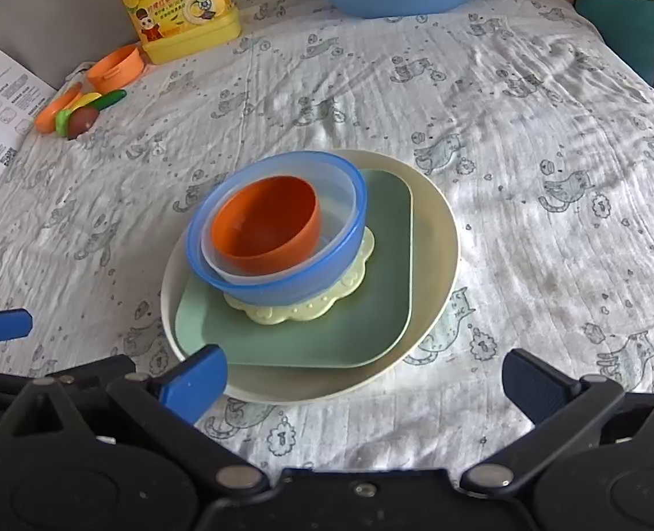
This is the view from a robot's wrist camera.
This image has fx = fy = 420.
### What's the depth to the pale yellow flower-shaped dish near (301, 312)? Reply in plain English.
In camera coordinates, the pale yellow flower-shaped dish near (301, 312) has a depth of 233 mm.

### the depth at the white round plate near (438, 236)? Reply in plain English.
From where the picture was taken, the white round plate near (438, 236) is about 236 mm away.

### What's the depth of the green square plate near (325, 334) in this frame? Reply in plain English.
Measured from the camera, the green square plate near (325, 334) is 229 mm away.

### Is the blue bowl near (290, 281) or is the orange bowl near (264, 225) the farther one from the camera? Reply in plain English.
As for the blue bowl near (290, 281) and the orange bowl near (264, 225), the farther away is the orange bowl.

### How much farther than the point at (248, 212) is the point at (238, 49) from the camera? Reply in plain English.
Behind the point at (248, 212), at a greater camera distance, sits the point at (238, 49), by 231 mm.

